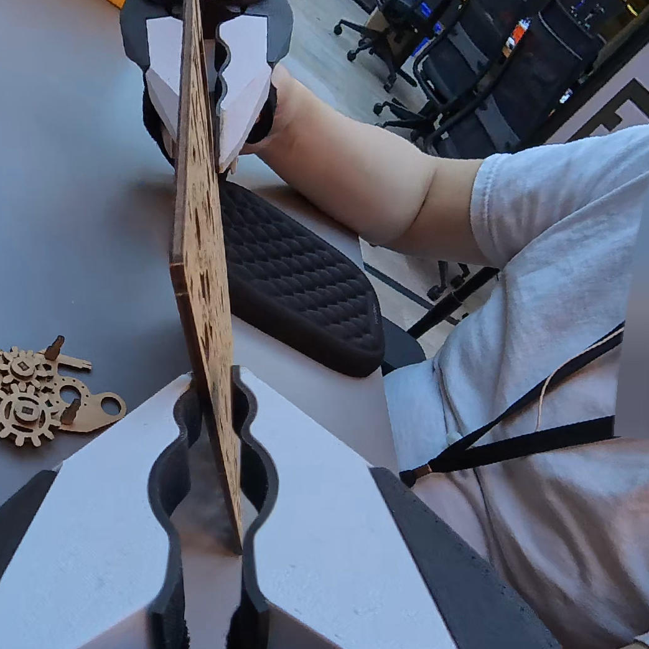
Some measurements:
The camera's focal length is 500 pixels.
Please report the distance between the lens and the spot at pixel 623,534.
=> about 34 centimetres
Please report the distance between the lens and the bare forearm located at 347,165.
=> about 49 centimetres
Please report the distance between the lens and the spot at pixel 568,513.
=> about 36 centimetres
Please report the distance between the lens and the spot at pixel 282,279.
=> about 37 centimetres
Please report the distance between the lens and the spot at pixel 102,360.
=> about 24 centimetres
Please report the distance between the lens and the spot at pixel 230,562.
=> about 22 centimetres
